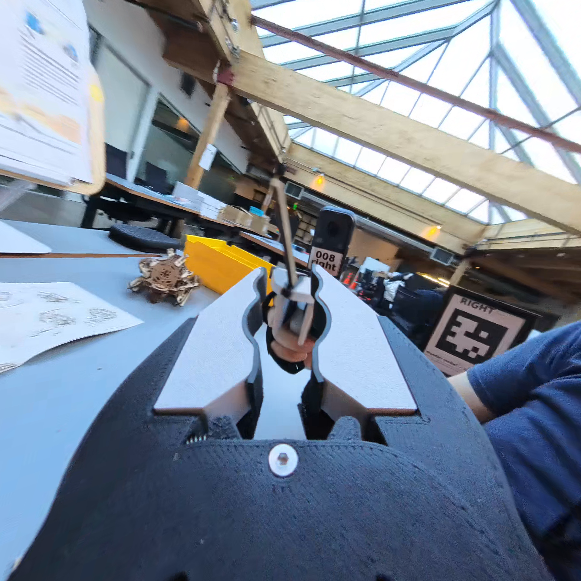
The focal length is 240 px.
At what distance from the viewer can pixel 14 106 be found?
1.096 feet

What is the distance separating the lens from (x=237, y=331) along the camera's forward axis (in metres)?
0.088

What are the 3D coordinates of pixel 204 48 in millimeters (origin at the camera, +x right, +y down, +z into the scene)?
(-1467, -4133, 4169)

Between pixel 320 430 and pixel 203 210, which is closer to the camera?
pixel 320 430

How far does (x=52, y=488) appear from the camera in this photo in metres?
0.157

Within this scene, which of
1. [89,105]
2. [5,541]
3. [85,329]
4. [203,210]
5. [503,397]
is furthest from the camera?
[203,210]

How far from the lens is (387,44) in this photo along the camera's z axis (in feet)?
13.835

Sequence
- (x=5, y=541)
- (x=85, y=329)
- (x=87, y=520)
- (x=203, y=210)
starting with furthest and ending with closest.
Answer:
(x=203, y=210) → (x=85, y=329) → (x=5, y=541) → (x=87, y=520)

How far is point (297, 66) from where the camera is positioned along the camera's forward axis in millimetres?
4960

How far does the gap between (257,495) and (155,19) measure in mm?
6300

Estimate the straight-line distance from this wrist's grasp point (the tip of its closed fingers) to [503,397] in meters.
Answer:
0.359

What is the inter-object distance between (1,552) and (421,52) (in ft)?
20.866

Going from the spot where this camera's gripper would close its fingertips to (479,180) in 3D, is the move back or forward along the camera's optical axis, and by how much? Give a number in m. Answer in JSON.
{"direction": "forward", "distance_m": 3.677}

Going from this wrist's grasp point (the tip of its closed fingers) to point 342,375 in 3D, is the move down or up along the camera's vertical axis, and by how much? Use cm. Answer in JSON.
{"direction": "down", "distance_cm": 3.9}

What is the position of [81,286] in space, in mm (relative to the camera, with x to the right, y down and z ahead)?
(-330, -6, 384)

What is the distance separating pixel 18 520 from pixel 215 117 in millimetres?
5348

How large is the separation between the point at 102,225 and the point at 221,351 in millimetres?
3879

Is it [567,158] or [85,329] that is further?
[567,158]

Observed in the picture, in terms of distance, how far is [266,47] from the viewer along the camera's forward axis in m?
4.633

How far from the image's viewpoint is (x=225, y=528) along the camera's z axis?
42mm

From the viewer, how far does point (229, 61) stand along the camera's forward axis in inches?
160.11

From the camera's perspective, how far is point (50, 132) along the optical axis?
1.238ft

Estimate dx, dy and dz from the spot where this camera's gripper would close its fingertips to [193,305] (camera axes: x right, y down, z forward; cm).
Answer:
(-19.8, 4.4, 34.6)

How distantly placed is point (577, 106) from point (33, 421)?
6.341 m

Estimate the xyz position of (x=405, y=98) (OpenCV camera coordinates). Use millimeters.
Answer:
(2339, -3896, 4939)

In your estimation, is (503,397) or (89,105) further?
(89,105)

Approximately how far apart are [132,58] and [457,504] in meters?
5.954
